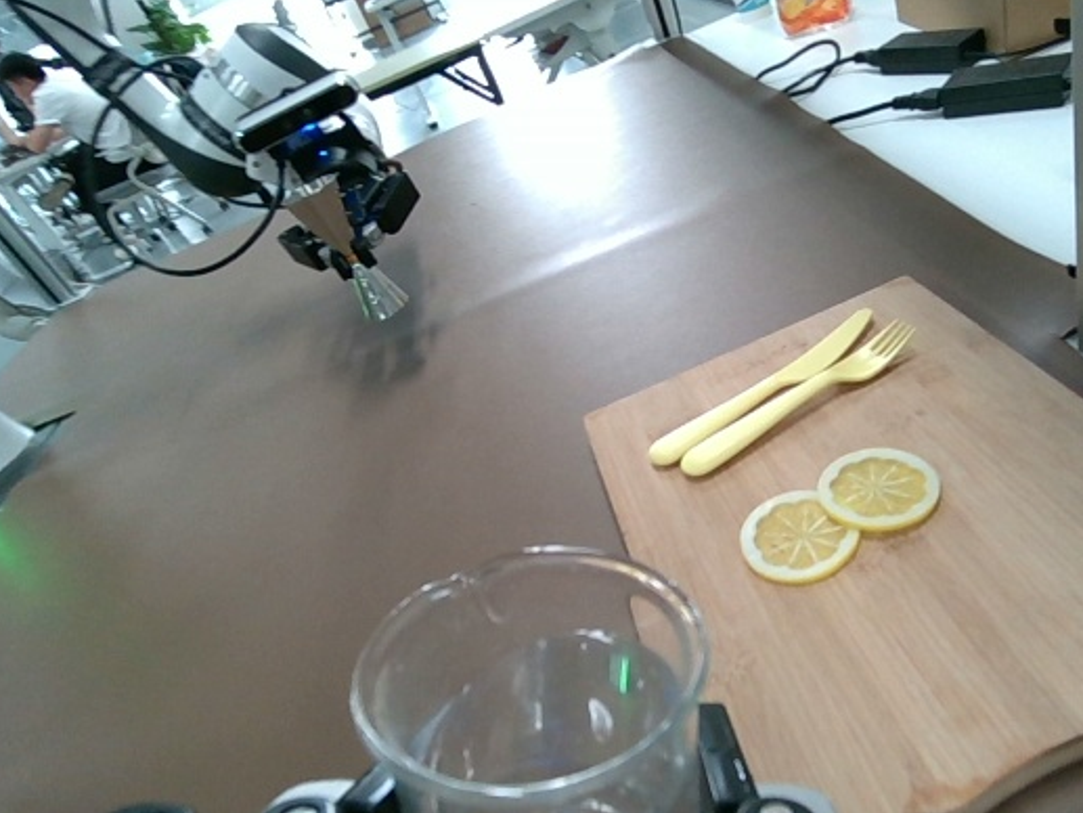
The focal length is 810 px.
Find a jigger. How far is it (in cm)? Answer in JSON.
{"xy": [376, 290], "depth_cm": 78.6}
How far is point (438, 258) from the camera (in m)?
0.938
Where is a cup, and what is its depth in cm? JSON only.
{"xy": [531, 730], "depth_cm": 15.5}
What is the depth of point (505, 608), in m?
0.158
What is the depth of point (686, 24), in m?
1.389
